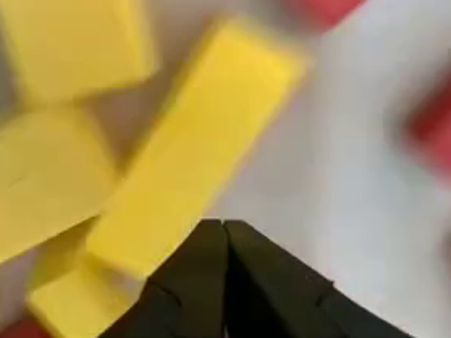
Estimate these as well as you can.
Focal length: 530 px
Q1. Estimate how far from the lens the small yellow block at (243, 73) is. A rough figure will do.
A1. ~5 in

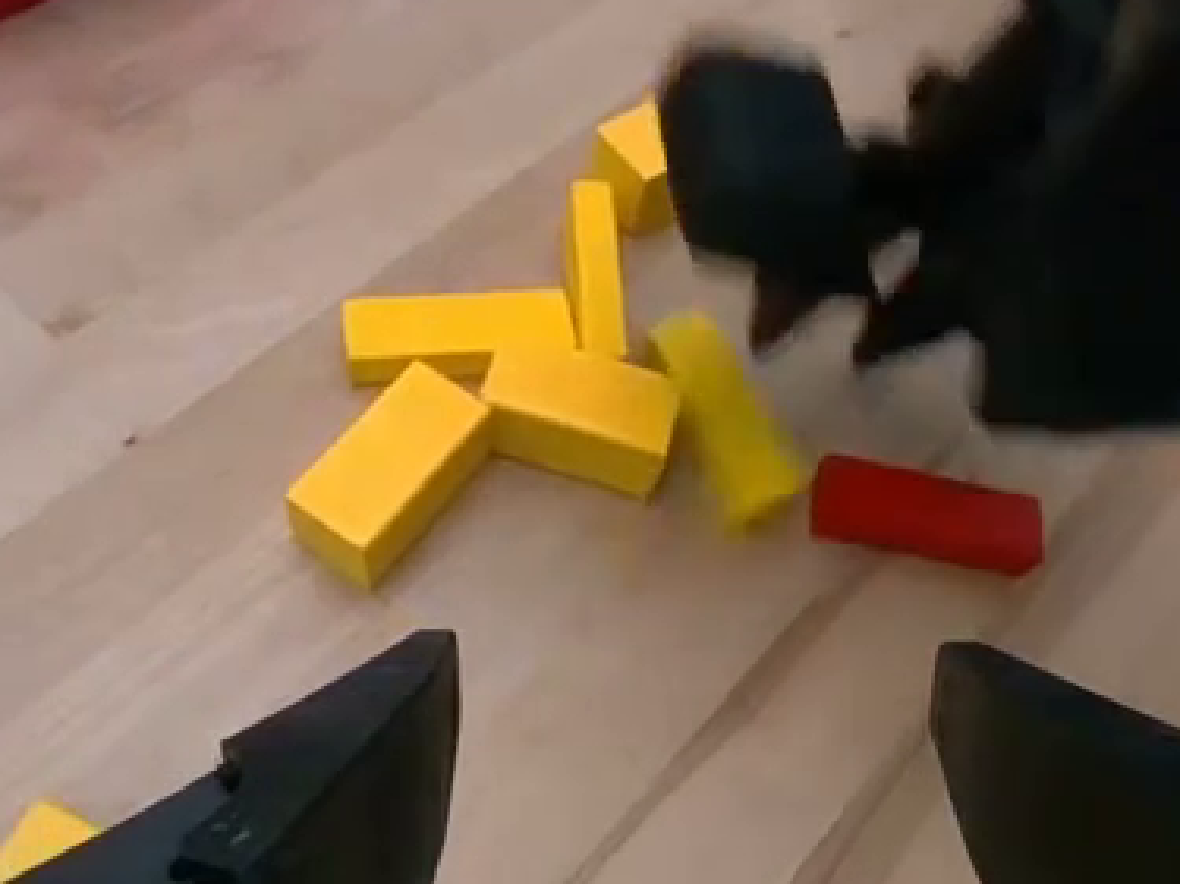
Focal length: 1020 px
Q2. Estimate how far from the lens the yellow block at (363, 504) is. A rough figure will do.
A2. ~11 in

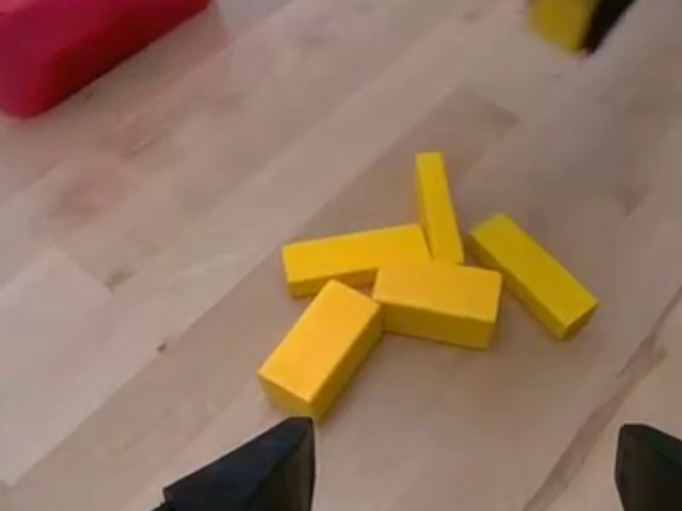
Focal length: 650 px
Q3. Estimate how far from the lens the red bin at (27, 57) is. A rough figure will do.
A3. ~15 in

